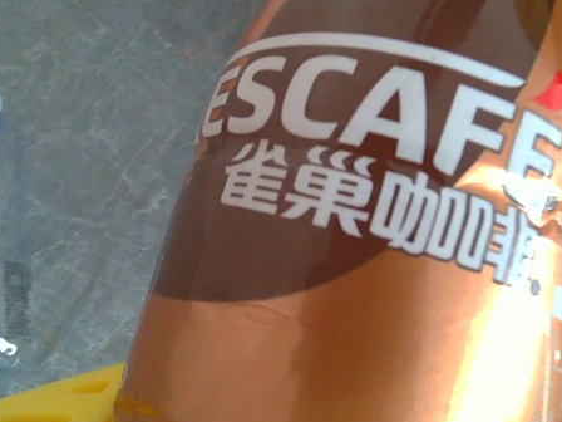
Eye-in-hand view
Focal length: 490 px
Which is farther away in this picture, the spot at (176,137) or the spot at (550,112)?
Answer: the spot at (176,137)
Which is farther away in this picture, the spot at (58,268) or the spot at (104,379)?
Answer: the spot at (58,268)
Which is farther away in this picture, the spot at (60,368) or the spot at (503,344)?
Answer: the spot at (60,368)
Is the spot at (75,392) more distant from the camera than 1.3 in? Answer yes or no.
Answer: yes
